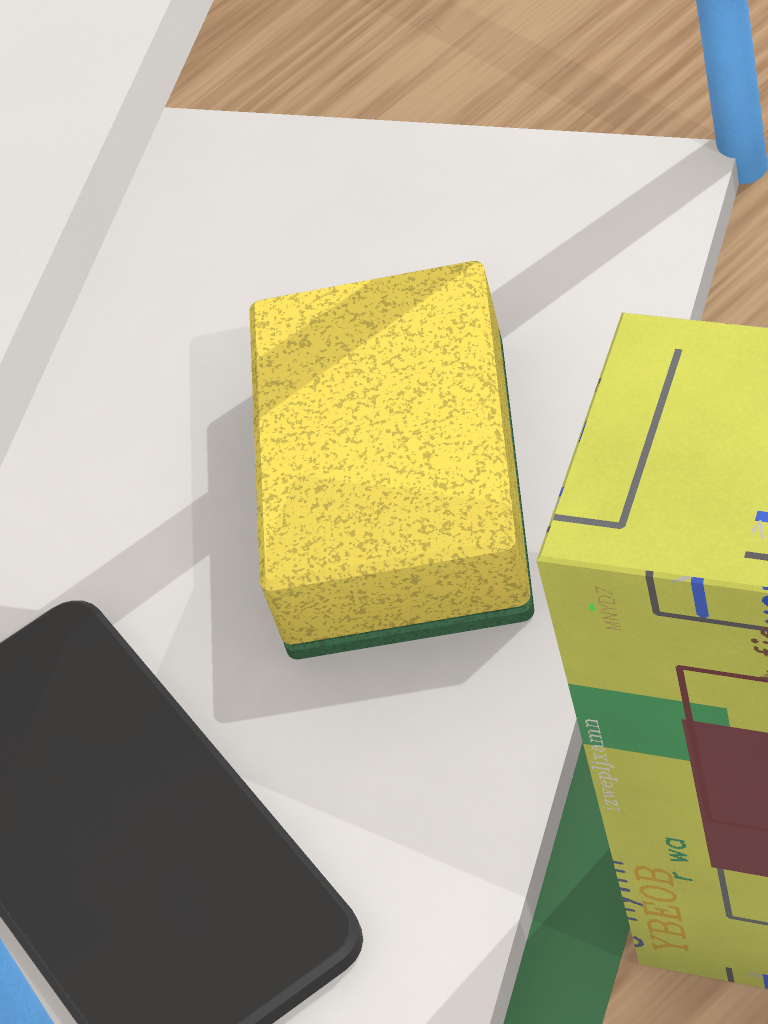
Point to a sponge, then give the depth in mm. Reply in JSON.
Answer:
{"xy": [386, 463], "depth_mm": 701}

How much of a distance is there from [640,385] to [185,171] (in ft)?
1.070

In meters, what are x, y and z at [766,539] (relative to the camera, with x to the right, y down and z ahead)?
(0.073, 0.005, 0.512)

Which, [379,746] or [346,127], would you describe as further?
[346,127]

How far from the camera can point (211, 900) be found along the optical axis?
2.165ft

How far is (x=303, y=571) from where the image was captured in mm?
685

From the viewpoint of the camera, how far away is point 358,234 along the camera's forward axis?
804 mm

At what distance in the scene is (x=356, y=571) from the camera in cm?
68.3

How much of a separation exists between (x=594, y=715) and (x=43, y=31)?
216 mm

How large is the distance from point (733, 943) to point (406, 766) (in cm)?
10.3

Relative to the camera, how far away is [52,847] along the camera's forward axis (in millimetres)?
679

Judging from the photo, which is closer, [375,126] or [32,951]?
[32,951]

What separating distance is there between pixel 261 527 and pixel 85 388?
0.113 meters

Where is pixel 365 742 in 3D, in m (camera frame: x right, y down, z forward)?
(-0.005, 0.060, 0.690)

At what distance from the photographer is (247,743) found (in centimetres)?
69.7

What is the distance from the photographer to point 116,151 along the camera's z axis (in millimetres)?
390

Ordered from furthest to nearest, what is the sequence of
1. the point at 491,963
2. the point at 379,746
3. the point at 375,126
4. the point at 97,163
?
the point at 375,126 → the point at 379,746 → the point at 491,963 → the point at 97,163

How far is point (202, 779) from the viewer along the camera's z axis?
0.683 m
